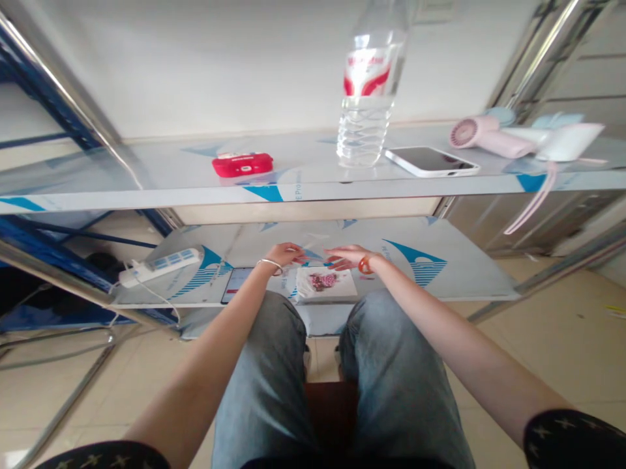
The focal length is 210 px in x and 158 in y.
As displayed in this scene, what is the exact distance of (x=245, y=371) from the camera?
0.978 feet

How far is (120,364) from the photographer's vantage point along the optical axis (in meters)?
0.863

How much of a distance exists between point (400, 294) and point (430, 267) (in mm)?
396

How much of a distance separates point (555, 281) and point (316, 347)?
84.5cm

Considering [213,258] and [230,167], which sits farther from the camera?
[213,258]

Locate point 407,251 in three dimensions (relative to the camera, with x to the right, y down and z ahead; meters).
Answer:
(0.323, 0.079, 0.734)

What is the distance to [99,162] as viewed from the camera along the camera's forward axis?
2.041 ft

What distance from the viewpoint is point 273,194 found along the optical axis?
0.923 ft

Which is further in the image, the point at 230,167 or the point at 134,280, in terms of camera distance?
the point at 134,280

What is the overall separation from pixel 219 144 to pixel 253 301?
19.87 inches

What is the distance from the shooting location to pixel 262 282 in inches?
13.67

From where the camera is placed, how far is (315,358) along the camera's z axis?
85.4 centimetres

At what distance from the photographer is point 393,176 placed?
0.336 metres

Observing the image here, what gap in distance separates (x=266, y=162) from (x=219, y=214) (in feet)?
2.499

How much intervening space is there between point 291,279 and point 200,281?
0.953 ft

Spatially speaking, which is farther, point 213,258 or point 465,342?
point 213,258

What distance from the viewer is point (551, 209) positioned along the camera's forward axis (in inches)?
46.38

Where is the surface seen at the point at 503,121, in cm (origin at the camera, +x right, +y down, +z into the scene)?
(34.4, -27.5, 39.6)

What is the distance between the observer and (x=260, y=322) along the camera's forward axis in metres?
0.324

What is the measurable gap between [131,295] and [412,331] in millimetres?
751

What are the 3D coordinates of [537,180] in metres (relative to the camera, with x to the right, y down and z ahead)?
(0.280, -0.090, 0.273)
